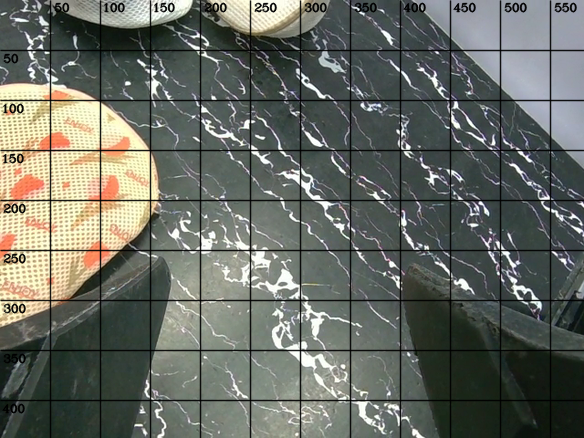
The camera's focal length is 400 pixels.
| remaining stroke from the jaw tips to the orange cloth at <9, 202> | 0.110 meters |
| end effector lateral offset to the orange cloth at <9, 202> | left 0.200 meters |
